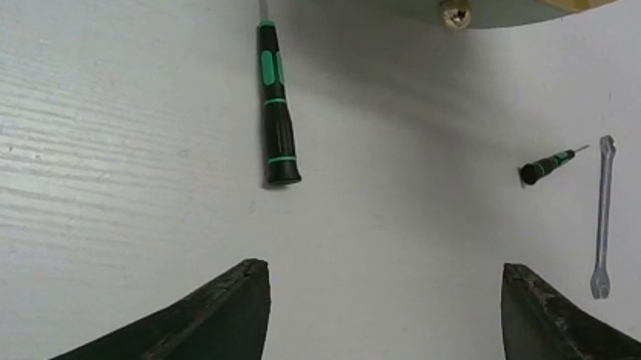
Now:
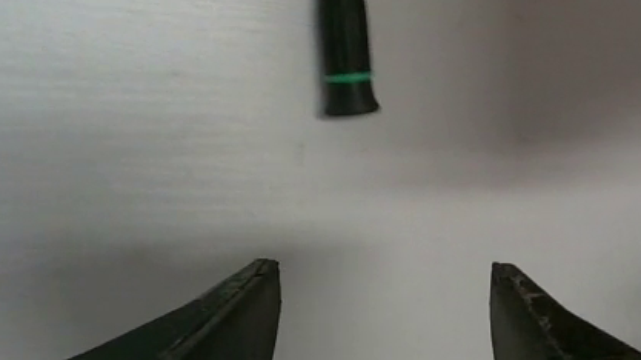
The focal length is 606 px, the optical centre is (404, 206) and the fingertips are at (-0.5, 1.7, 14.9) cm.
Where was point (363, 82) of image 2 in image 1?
[291, 161]
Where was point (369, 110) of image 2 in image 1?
[296, 179]
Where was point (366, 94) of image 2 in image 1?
[293, 169]
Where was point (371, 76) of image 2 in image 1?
[296, 159]
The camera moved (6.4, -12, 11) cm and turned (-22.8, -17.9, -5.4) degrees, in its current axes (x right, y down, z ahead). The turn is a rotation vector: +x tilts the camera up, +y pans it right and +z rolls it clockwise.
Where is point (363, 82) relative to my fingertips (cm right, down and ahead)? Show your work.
In image 1: (291, 161)
Lens distortion: small
Without the rotation = (291, 161) rotated by (22.8, 17.9, 5.4) degrees = (500, -106)
Parallax in y = -106 − 82 = -188 px
Pixels from centre = -106 − 206 = -312 px
Depth = (focal length × move down − pixels from centre × move ahead) ÷ parallax = (606 × (-12) − (-312) × 11) ÷ (-188) = (-7272 − (-3432)) ÷ (-188) = -3840 ÷ (-188) = 20.4 cm
Right of the camera = (x − centre x) × depth ÷ focal length = (363 − 404) × 20.4 ÷ 606 = -1.4 cm
Down from the camera = (y − centre y) × depth ÷ focal length = (82 − 206) × 20.4 ÷ 606 = -4.2 cm
From the fingertips = (right, down, depth) − fingertips = (-1.4, -4.2, 20.4) − (-0.5, 1.7, 14.9) = (-0.9, -5.9, 5.5) cm
Is that point where the fingertips would close? no
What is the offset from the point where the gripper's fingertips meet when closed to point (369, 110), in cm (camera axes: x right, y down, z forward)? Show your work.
In image 1: (296, 179)
Lens distortion: small
Without the rotation = (296, 179) rotated by (22.8, 17.9, 5.4) degrees = (504, -84)
Parallax in y = -84 − 110 = -194 px
Pixels from centre = -84 − 206 = -290 px
Depth = (focal length × move down − pixels from centre × move ahead) ÷ parallax = (606 × (-12) − (-290) × 11) ÷ (-194) = (-7272 − (-3190)) ÷ (-194) = -4082 ÷ (-194) = 21.0 cm
Right of the camera = (x − centre x) × depth ÷ focal length = (369 − 404) × 21.0 ÷ 606 = -1.2 cm
Down from the camera = (y − centre y) × depth ÷ focal length = (110 − 206) × 21.0 ÷ 606 = -3.3 cm
From the fingertips = (right, down, depth) − fingertips = (-1.2, -3.3, 21.0) − (-0.5, 1.7, 14.9) = (-0.7, -5.0, 6.1) cm
Is that point where the fingertips would close? no
